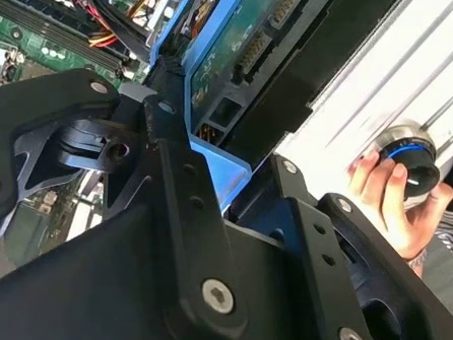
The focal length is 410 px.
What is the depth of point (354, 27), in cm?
10.5
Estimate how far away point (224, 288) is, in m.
0.065
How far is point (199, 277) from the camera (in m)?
0.064
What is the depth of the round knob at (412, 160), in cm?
42.7
